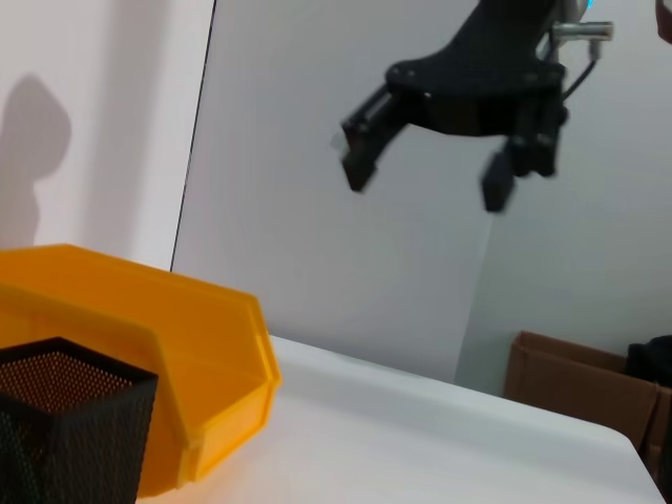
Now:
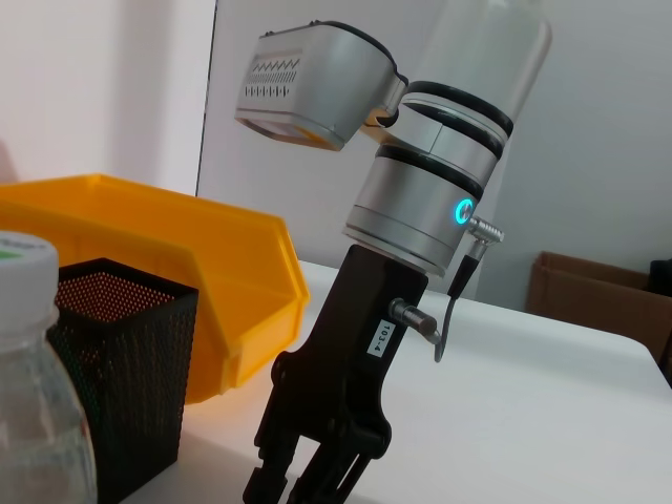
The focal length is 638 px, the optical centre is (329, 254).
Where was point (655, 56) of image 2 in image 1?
[627, 145]
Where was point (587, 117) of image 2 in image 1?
[562, 200]
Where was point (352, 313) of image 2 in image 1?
moved
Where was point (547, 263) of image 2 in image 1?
[526, 343]
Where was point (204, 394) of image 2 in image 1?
[159, 487]
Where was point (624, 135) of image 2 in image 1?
[598, 220]
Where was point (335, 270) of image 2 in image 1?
[310, 348]
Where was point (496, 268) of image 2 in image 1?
[474, 346]
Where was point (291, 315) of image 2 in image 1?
[260, 400]
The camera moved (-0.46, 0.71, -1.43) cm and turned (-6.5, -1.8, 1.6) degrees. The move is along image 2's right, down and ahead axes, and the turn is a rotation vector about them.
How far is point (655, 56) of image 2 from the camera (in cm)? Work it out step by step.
Match in image 1: (627, 145)
Lens distortion: small
Without the rotation = (627, 145) rotated by (6.5, 1.8, -1.6) degrees = (656, 57)
Shift in x = 656 − 655 = 1 px, too small to triangulate
Depth ≈ 272.0 cm
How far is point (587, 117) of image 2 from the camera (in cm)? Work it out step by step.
Match in image 1: (562, 200)
Lens distortion: small
Without the rotation = (562, 200) rotated by (6.5, 1.8, -1.6) degrees = (587, 118)
Shift in y = 118 − 117 = 1 px, too small to triangulate
Depth ≈ 283.9 cm
